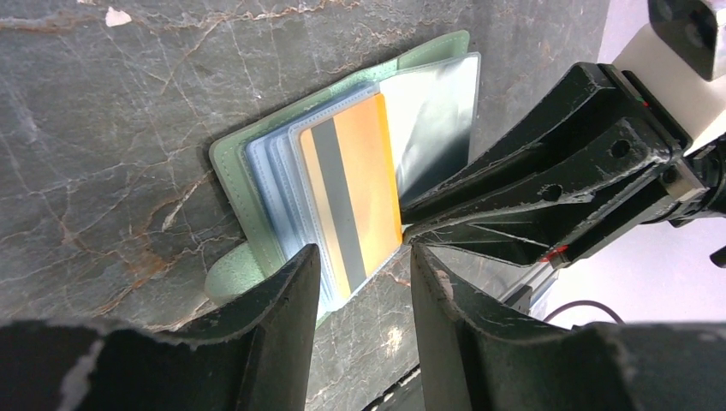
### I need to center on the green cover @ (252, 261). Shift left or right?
Left

